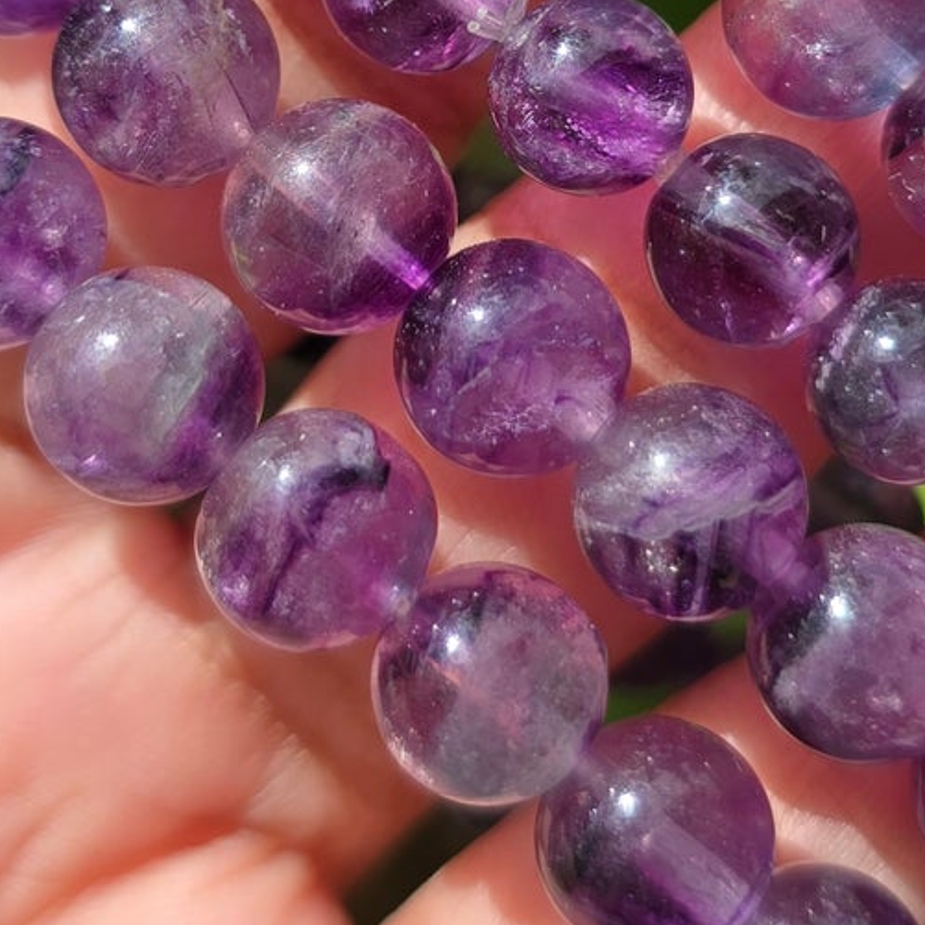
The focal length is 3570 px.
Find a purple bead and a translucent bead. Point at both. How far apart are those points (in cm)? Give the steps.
Purple bead: at (316, 530), depth ≈ 14.8 cm
Translucent bead: at (656, 839), depth ≈ 14.6 cm
Gap across the image ≈ 1.9 cm
Depth gap = 14.8 - 14.6 = 0.2 cm
Straight-line distance = √(gap across the image² + depth gap²) = √(1.9² + 0.2²) = 1.9 cm
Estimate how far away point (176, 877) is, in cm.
15.8
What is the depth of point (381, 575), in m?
0.150
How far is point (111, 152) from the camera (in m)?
0.155
